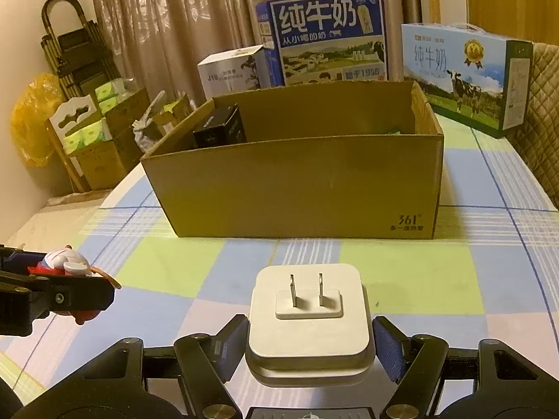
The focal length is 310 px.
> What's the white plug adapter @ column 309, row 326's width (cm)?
approx. 5.1 cm
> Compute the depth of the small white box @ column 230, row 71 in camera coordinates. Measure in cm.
approx. 53.5 cm
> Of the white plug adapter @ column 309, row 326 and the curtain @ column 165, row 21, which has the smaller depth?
the white plug adapter
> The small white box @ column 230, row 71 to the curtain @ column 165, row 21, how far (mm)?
approx. 1368 mm
